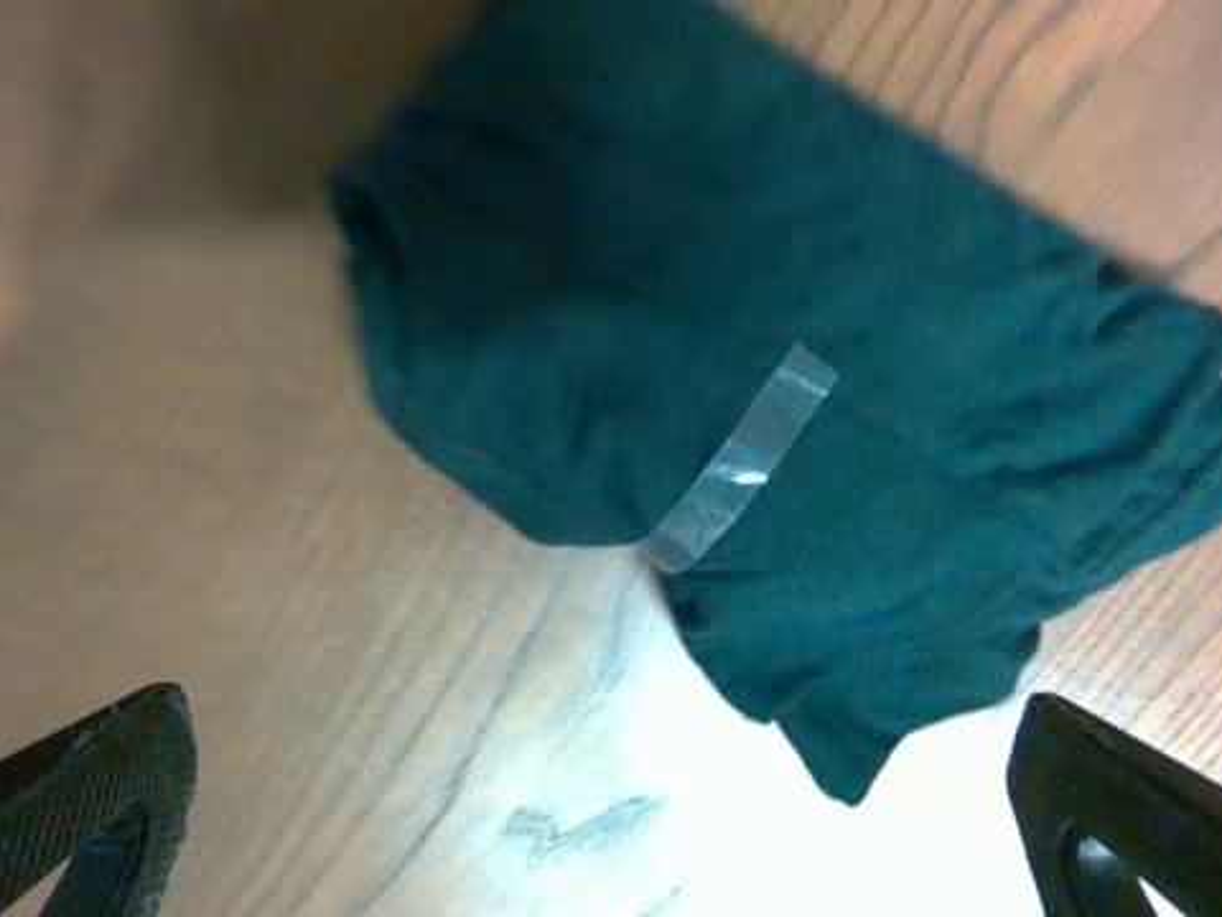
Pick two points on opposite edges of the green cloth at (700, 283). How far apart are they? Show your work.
Real size ≈ 20.4 cm
Opposite edges: (440, 67), (1078, 598)
Size in the image = √((1078 - 440)² + (598 - 67)²) = 830 px
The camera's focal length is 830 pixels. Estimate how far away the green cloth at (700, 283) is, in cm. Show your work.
Distance from the camera = focal length × real size / size in the image = 830 × 20.4 / 830 = 20.4 cm
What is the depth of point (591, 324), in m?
0.177
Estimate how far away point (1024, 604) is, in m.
0.203
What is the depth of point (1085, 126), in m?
0.213
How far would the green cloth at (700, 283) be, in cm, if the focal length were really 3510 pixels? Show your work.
Distance from the camera = focal length × real size / size in the image = 3510 × 20.4 / 830 = 86.3 cm
